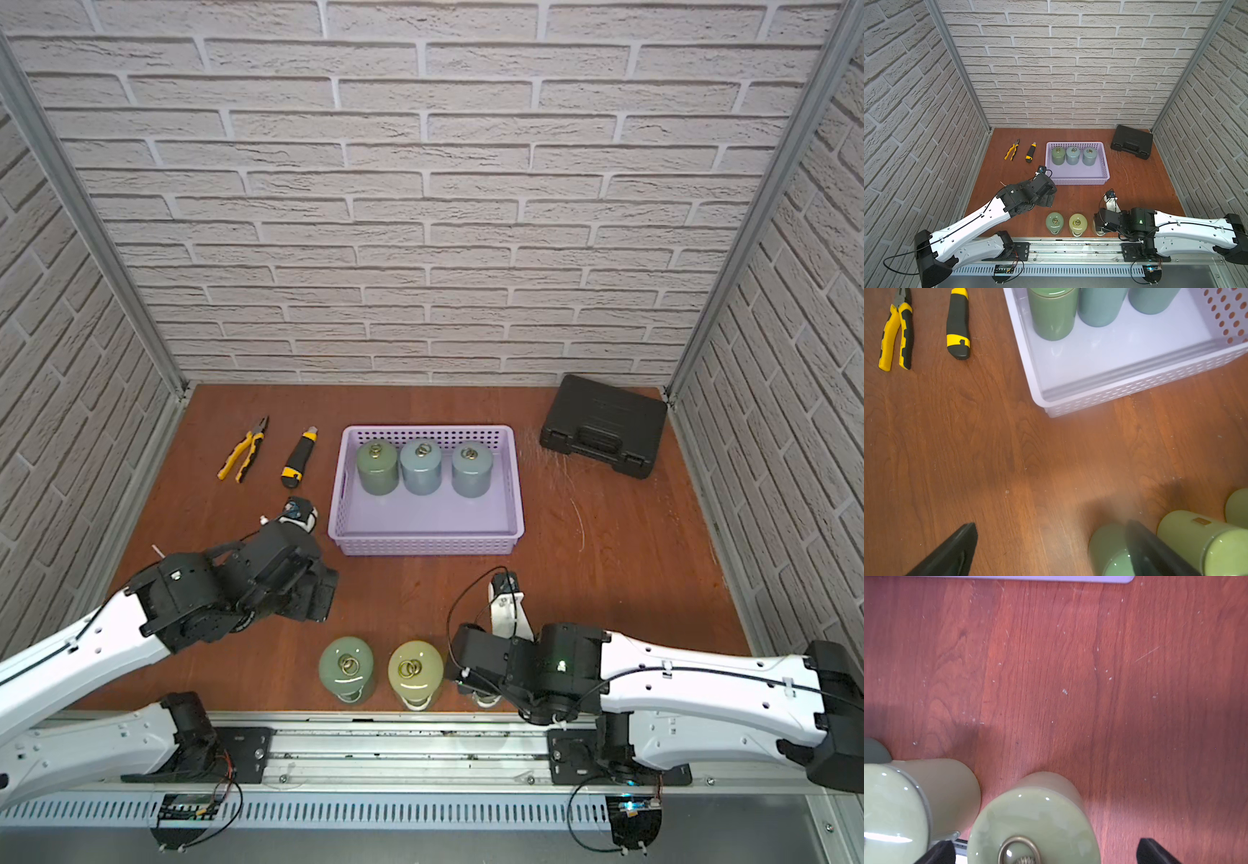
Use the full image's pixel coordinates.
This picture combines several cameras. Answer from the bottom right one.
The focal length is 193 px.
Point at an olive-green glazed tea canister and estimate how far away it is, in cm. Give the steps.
Location: (1034, 820)
Endpoints: (968, 844), (1098, 844)
Size in pixels = 1098 - 968 = 130 px
True size ≈ 7.2 cm
Distance = focal length · true size / size in pixels = 193 · 7.2 / 130 = 10.7 cm
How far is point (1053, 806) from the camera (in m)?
0.10
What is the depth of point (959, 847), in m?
0.20
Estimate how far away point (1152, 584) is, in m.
0.19
